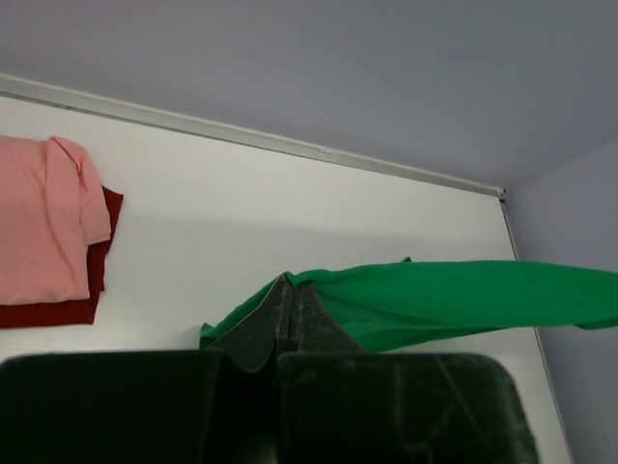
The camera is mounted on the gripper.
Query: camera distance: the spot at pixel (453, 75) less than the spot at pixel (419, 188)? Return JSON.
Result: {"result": true}
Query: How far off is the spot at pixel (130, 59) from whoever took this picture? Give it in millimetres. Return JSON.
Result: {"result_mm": 532}
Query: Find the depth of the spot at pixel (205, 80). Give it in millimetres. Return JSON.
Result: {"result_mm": 579}
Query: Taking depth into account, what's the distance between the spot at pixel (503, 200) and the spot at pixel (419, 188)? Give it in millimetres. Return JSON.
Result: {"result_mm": 315}
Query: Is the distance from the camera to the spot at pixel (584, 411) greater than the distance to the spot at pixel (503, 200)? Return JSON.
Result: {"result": false}
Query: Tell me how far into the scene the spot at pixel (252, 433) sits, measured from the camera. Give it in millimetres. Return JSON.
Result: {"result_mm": 59}
